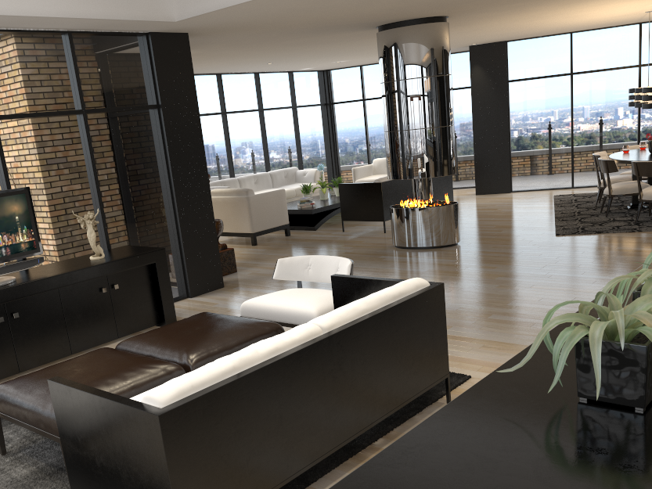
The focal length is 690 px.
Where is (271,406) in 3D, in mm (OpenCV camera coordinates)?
(-235, 695, 2915)

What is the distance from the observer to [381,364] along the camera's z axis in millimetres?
3535

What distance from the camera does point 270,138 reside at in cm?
1409

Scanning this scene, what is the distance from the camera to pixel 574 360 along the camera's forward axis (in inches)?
68.9

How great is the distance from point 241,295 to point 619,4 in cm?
615

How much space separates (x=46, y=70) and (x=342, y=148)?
968cm

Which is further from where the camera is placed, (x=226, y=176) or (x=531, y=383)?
(x=226, y=176)

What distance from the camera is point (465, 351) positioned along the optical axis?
4.97 metres

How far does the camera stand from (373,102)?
1510 cm

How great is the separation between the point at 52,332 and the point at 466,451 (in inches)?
196

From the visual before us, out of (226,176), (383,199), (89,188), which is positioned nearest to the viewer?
(89,188)

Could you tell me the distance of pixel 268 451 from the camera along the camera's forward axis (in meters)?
2.91

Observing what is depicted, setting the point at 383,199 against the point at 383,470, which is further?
the point at 383,199

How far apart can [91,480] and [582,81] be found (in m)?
11.9

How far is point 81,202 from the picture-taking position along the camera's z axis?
6.56 meters

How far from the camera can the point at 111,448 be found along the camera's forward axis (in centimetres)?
274

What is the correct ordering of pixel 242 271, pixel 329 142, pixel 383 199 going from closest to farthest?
1. pixel 242 271
2. pixel 383 199
3. pixel 329 142

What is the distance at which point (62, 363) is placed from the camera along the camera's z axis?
161 inches

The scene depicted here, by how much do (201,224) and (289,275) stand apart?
227cm

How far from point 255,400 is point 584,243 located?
632 centimetres

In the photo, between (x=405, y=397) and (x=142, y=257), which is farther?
(x=142, y=257)

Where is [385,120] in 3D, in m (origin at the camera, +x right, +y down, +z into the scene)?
(0.74, -1.55, 8.82)

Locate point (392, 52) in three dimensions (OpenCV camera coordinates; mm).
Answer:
(793, -2292, 8513)
